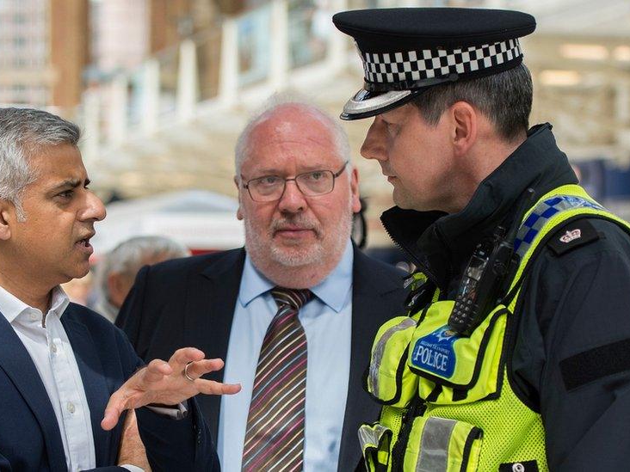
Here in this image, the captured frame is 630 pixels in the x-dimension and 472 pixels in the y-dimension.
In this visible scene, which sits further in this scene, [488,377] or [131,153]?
[131,153]

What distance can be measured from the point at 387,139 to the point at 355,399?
1.04 m

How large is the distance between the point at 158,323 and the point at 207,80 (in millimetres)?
12250

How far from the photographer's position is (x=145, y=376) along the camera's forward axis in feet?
7.40

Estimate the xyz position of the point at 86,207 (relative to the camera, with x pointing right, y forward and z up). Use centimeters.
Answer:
(-54, 247, 7)

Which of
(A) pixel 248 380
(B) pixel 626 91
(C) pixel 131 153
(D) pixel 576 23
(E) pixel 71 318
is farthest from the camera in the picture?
(C) pixel 131 153

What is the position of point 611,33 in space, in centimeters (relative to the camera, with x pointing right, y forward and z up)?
(245, 892, 168)

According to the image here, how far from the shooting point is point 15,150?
238 centimetres

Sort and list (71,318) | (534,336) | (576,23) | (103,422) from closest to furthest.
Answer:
1. (534,336)
2. (103,422)
3. (71,318)
4. (576,23)

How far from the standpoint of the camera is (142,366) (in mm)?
2793

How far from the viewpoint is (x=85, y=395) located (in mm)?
2459

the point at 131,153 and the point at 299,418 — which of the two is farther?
the point at 131,153

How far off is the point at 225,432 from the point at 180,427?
0.62 m

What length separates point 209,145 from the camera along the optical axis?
683 inches

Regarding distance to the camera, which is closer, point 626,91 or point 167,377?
point 167,377

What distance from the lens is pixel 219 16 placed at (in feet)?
116

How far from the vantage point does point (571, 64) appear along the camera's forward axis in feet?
30.3

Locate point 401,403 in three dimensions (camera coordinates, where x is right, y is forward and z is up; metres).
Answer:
(0.17, 2.13, -0.33)

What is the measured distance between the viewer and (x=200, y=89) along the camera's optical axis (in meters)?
15.4

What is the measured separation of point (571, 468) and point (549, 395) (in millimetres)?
122

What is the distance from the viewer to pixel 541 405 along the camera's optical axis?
1.82 meters

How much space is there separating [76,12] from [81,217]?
3133 centimetres

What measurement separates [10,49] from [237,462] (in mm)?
31224
